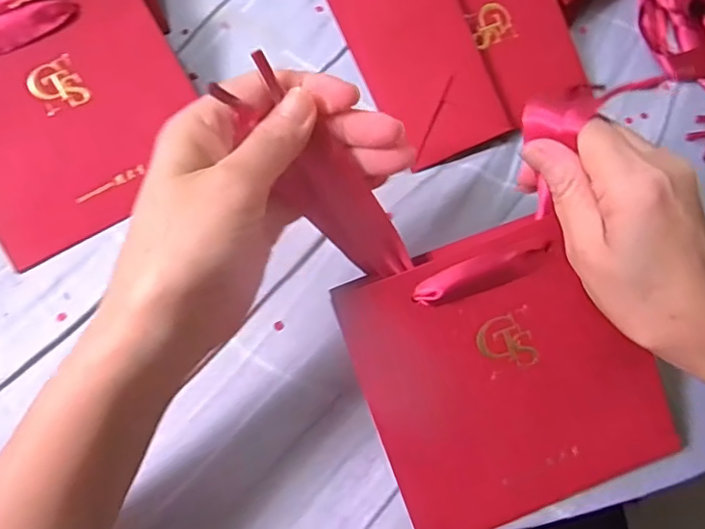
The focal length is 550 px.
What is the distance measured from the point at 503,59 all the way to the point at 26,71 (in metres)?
0.295

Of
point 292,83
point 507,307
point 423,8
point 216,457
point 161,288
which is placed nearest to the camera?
point 161,288

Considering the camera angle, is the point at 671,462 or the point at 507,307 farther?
the point at 671,462

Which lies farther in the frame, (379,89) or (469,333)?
(379,89)

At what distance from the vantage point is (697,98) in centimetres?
36.8

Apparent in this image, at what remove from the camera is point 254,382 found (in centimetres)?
30.5

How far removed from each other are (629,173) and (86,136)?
0.298 meters

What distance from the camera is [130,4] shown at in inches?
13.15

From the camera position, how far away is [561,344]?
0.262 metres

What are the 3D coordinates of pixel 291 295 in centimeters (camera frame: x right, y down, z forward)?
(-3.4, 1.7, 32.0)

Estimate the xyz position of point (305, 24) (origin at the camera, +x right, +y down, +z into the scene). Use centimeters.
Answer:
(-3.3, -17.4, 38.7)

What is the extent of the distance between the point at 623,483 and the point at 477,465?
0.085 meters

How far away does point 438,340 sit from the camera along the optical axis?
0.833ft

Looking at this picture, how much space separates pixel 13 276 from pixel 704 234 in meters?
0.352

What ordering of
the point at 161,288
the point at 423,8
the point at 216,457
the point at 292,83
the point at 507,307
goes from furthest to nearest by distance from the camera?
the point at 423,8 → the point at 216,457 → the point at 507,307 → the point at 292,83 → the point at 161,288

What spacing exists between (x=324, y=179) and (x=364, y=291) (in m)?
0.053

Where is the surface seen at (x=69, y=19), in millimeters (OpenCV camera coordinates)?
(-170, -148, 327)

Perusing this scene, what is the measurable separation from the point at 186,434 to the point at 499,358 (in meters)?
0.163

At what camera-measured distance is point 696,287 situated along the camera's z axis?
0.215 meters

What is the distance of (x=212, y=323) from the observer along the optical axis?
8.14 inches

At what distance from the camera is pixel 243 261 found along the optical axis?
0.199 metres

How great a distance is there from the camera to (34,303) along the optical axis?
0.319 metres

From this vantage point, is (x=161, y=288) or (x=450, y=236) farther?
(x=450, y=236)
